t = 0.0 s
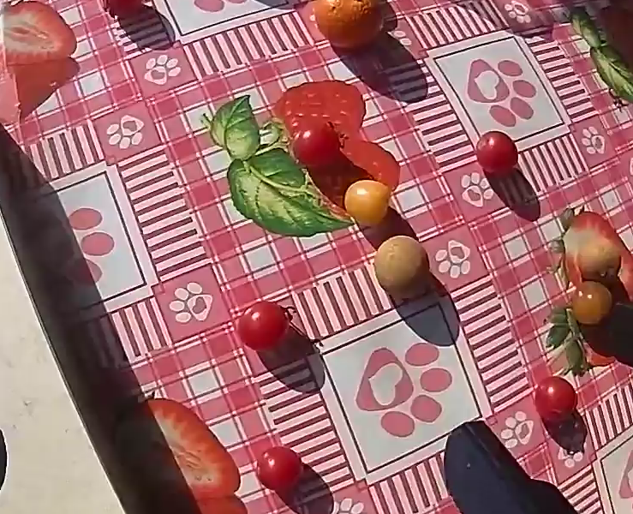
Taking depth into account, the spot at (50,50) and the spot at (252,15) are 11.6 cm apart.
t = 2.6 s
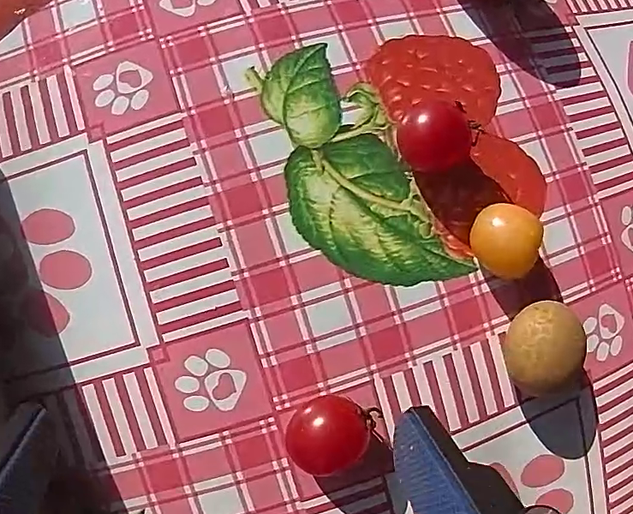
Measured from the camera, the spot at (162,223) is 14.8 cm away.
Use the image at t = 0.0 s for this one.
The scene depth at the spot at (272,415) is 23.5 cm.
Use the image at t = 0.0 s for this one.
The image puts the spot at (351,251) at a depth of 25.6 cm.
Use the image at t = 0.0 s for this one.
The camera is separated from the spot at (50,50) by 25.4 cm.
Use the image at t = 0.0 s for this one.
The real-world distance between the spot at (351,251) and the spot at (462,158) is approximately 8.1 cm.
